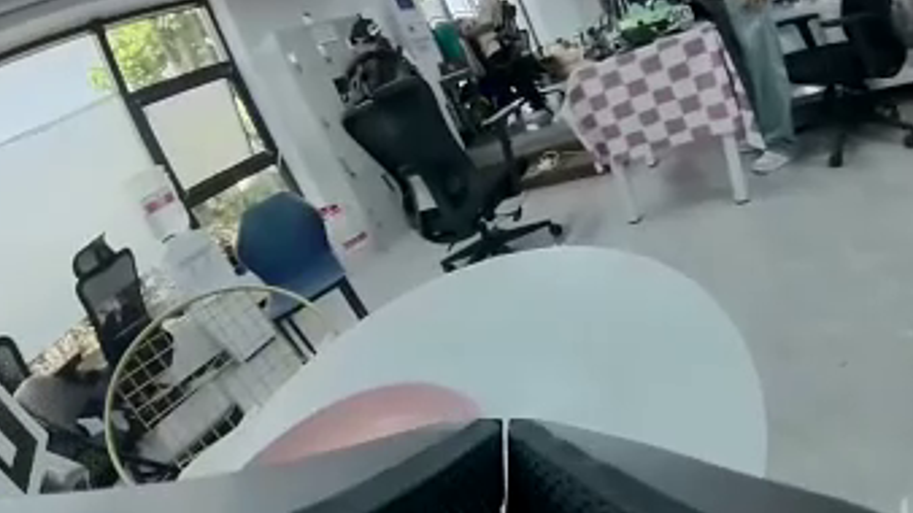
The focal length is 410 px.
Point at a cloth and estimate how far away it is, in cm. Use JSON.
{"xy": [673, 93], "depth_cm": 148.0}
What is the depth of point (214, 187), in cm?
264.4
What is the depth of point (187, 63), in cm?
247.9
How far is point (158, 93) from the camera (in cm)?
229.8
